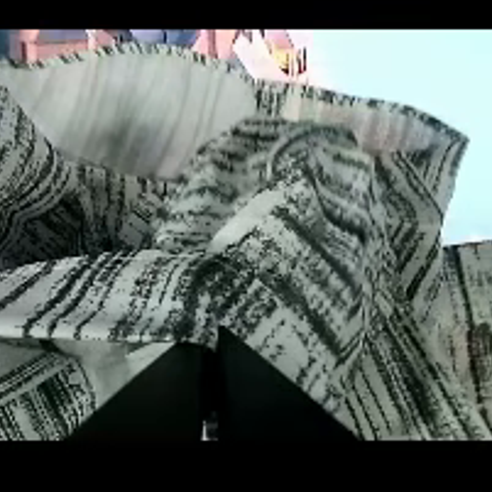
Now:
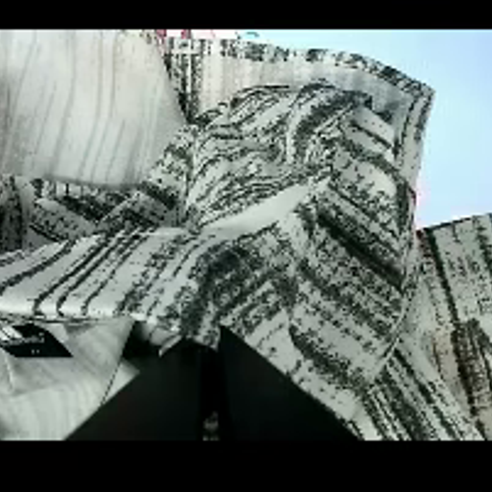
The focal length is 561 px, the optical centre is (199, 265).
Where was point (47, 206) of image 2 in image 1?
[149, 198]
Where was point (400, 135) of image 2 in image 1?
[436, 169]
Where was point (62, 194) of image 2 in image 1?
[161, 191]
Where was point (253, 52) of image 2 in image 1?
[325, 96]
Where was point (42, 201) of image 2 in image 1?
[146, 195]
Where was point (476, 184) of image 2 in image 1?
out of view
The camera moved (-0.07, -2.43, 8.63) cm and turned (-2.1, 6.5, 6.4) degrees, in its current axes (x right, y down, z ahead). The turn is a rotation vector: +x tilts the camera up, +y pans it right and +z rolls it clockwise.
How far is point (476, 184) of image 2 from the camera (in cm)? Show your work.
Match in image 1: out of view, so can't triangulate
Estimated depth ≈ 31.5 cm
